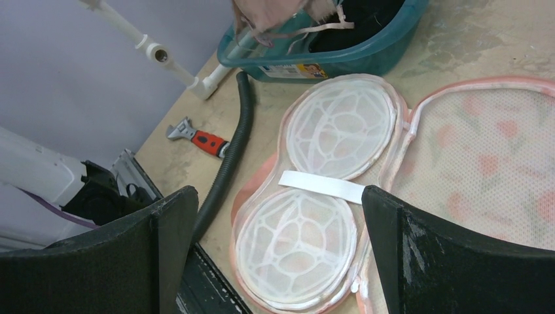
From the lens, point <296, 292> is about 12in away.
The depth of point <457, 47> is 14in.
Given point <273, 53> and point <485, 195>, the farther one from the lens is point <273, 53>.
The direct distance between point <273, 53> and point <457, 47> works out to 10in.
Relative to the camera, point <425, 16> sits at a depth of 16in.
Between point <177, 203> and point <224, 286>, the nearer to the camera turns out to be point <177, 203>.
